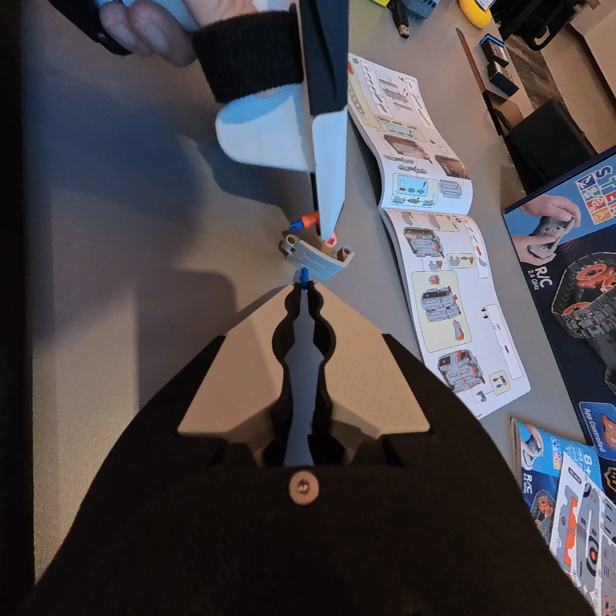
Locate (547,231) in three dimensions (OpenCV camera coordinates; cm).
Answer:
(25.6, -8.2, 27.6)

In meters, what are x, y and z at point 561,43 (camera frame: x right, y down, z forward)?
(3.930, -4.109, 4.010)

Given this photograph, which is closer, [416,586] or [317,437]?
[416,586]

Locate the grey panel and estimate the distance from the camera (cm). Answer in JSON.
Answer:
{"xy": [316, 261], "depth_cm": 16.0}

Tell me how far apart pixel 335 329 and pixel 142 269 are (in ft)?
0.346

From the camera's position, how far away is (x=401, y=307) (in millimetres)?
204

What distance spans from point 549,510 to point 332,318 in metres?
0.264

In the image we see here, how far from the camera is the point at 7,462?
90 millimetres

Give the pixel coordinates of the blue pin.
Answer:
[304, 276]

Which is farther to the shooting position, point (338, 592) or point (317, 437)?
point (317, 437)

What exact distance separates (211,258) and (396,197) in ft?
0.542

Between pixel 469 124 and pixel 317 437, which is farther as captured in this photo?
pixel 469 124

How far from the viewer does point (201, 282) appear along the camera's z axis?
0.144m

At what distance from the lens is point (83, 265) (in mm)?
123

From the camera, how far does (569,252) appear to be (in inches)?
10.29

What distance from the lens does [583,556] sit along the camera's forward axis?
21.1 centimetres

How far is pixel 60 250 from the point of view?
12.0cm

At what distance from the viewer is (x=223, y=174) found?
0.168m

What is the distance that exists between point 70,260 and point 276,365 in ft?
0.380
